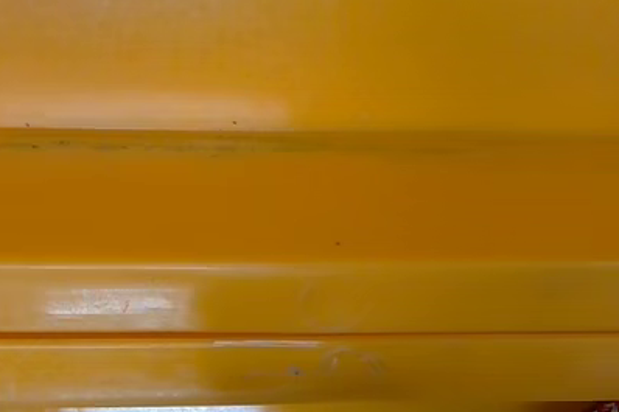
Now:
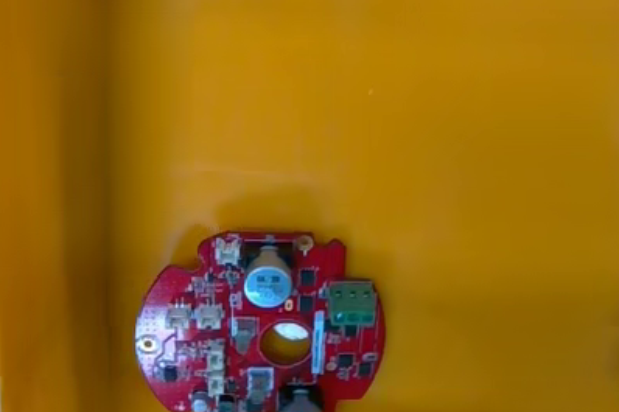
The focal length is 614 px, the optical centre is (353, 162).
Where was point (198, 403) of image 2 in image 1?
out of view
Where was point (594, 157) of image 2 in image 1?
out of view
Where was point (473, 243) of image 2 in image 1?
out of view
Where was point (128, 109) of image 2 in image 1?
out of view
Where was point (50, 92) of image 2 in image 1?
out of view
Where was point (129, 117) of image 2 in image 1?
out of view
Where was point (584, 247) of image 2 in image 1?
out of view
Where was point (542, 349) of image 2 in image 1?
out of view
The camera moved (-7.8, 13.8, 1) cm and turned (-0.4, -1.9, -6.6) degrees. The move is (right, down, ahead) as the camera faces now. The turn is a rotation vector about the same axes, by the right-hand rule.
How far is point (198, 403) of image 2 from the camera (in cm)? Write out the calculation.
Same point in image 1: out of view, so can't triangulate
Estimated depth ≈ 22.7 cm
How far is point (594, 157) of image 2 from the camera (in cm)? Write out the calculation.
Same point in image 1: out of view, so can't triangulate
Estimated depth ≈ 20.6 cm
